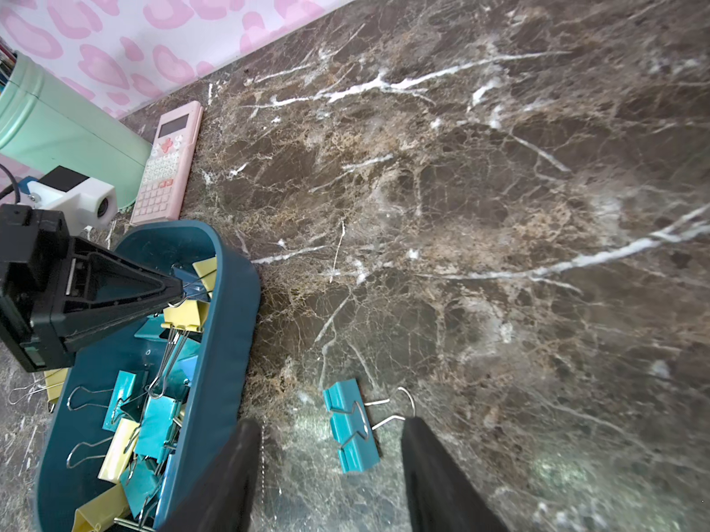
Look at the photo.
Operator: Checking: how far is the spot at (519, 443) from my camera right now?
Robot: 179 mm.
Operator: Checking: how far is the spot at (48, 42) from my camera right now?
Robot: 413 mm.
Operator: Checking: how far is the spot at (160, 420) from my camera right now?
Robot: 236 mm.
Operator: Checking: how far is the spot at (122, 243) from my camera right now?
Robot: 270 mm.
